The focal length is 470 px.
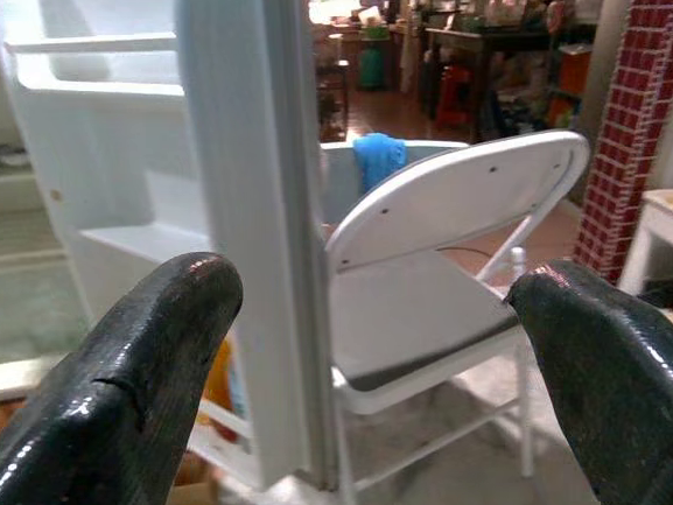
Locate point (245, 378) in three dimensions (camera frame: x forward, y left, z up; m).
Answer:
(0.559, 0.110, -0.152)

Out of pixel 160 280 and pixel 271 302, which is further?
pixel 271 302

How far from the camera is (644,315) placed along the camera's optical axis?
7.1 centimetres

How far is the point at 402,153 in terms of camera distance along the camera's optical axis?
0.960 metres

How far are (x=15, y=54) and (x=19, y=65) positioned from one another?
0.015 metres

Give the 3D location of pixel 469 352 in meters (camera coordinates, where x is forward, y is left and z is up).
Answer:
(0.748, -0.215, -0.162)

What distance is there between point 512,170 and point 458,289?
327 millimetres

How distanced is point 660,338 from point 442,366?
0.690 metres

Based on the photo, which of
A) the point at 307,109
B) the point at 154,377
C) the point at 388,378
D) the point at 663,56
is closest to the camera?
the point at 154,377

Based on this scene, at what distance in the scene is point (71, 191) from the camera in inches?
25.24

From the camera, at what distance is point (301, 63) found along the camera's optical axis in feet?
1.454

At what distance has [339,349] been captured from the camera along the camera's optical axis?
2.416 ft

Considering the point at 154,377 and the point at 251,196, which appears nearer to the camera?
the point at 154,377

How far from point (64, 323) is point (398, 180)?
2.698 ft

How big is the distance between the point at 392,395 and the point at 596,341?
2.154 feet

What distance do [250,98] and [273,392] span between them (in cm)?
36.7

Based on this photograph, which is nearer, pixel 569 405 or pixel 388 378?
pixel 569 405

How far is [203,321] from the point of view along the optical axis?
0.271 ft

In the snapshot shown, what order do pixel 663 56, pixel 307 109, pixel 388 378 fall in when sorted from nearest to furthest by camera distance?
pixel 307 109, pixel 388 378, pixel 663 56

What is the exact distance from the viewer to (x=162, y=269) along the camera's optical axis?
8.5cm

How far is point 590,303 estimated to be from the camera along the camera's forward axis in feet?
0.254

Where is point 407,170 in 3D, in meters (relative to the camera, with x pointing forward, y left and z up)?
(0.501, -0.077, 0.088)

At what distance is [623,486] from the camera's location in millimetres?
67
